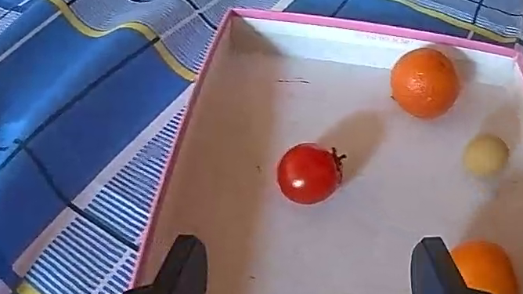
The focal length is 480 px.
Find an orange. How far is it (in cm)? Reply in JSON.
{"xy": [421, 78], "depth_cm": 25.1}
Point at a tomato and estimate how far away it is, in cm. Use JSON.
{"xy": [308, 173], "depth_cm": 21.0}
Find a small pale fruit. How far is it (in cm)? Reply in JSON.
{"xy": [487, 155], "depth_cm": 23.6}
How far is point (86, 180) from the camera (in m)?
0.217
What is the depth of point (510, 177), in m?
0.245
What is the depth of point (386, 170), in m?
0.242
